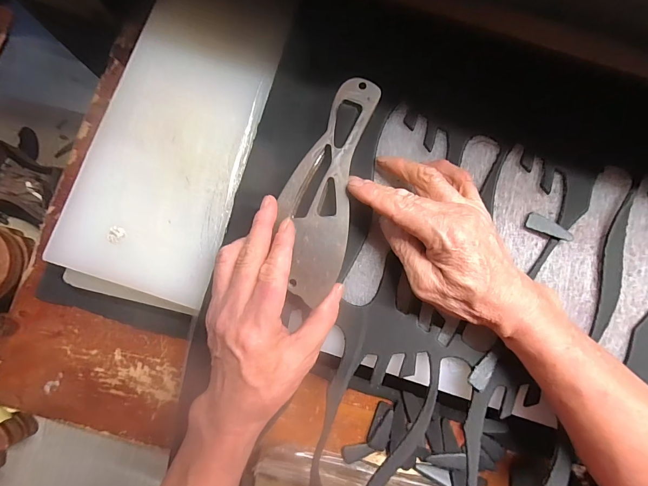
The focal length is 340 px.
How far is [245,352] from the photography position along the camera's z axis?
0.227 m

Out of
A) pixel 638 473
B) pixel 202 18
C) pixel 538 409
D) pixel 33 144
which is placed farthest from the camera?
pixel 33 144

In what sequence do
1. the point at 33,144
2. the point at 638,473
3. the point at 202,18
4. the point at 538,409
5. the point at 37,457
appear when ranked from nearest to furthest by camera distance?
the point at 638,473 < the point at 538,409 < the point at 202,18 < the point at 37,457 < the point at 33,144

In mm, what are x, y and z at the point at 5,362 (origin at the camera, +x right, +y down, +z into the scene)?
(-308, 115, 329)

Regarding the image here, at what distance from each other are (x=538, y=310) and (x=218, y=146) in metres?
0.292

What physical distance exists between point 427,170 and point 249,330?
18.6cm

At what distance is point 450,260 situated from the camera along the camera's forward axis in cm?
24.2

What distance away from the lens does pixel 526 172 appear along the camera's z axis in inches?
12.35

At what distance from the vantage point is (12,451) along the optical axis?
504 mm

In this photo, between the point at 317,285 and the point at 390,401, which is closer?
the point at 317,285

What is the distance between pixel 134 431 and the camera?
0.328 metres

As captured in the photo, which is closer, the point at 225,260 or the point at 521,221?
the point at 225,260

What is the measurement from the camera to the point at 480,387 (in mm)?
278

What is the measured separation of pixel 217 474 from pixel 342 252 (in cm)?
18.4

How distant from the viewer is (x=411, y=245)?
266 millimetres

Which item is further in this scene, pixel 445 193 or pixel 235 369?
pixel 445 193

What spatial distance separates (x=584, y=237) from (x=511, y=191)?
7.7 centimetres

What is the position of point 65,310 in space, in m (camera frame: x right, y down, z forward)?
(-0.253, 0.066, 0.334)

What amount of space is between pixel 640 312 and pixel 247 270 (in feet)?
1.123

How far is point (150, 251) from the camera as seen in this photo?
0.980ft

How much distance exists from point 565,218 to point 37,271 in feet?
1.647

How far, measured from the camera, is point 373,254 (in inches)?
11.90

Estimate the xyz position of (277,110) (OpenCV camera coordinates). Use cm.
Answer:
(-4.3, -12.3, 31.6)
